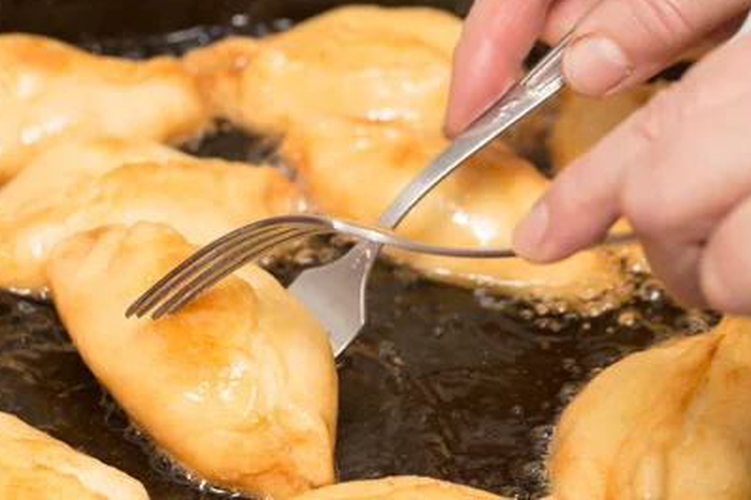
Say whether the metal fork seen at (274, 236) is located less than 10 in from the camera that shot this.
no
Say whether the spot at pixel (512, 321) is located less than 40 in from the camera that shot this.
yes
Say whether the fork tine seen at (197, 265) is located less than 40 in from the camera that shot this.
yes
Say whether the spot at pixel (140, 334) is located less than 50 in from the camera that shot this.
yes
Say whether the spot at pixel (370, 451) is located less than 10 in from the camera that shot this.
no
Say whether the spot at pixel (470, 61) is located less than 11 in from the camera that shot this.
no
